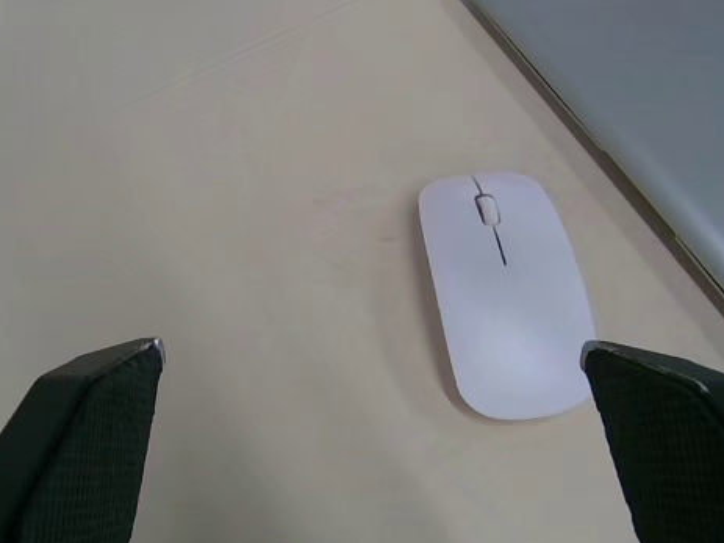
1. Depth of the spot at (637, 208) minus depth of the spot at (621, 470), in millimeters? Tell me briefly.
Roughly 167 mm farther from the camera.
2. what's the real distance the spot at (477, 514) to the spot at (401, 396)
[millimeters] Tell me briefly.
I get 48 mm.
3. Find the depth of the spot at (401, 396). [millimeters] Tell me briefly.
Depth: 224 mm.
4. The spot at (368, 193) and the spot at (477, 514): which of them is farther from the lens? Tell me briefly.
It's the spot at (368, 193).
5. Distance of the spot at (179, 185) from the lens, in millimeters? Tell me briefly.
286 mm.
